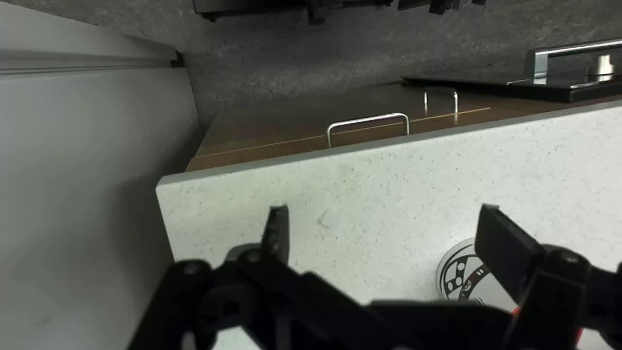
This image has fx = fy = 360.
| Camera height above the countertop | 31 centimeters |
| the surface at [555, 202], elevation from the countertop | 0 centimeters |
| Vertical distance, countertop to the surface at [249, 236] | 0 centimeters |
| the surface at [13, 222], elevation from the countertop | 3 centimeters |
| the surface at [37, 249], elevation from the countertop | 2 centimeters |
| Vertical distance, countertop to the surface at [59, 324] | 3 centimeters |
